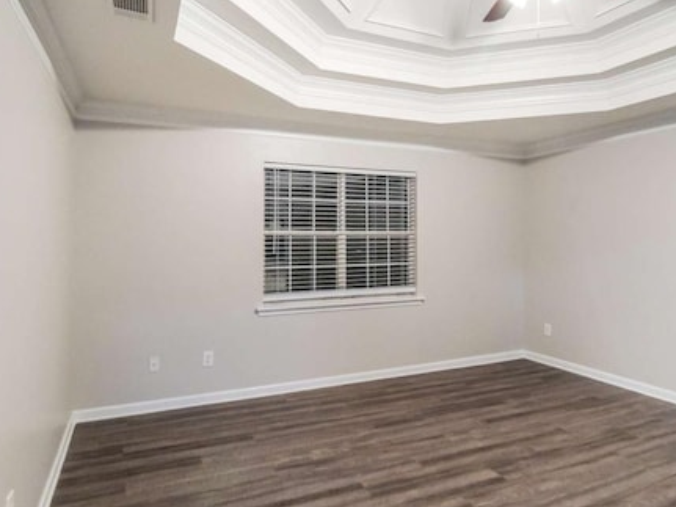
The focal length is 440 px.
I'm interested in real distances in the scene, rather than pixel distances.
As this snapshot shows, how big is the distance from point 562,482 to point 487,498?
493mm

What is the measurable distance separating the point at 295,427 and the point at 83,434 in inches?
57.8

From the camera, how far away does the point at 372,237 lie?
4.49 m

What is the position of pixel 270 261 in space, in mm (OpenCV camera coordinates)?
(-597, 68, 4085)

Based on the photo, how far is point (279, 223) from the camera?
410 cm

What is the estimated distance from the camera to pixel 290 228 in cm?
414

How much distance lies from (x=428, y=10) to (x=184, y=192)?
2.33 meters

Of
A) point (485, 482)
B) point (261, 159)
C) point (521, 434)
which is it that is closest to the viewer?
point (485, 482)

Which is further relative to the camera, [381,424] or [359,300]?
[359,300]

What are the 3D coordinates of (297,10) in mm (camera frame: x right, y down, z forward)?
(-251, -1559, 2831)

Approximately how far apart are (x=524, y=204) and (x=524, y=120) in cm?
148

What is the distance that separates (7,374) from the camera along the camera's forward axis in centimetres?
171

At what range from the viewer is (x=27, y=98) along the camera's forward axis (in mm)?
1992

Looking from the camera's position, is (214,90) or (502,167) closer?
(214,90)

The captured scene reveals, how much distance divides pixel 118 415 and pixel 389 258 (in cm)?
272

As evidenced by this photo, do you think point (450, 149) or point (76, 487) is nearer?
point (76, 487)

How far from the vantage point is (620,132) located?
3.99 meters

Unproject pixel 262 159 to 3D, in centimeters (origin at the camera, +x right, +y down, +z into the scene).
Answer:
(-65, -83, 395)

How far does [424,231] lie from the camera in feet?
15.1

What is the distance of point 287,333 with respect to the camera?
13.3 ft

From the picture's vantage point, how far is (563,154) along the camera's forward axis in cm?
461

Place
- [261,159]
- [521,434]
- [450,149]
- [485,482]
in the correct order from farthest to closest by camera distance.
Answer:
[450,149] → [261,159] → [521,434] → [485,482]

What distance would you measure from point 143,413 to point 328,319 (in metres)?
1.68
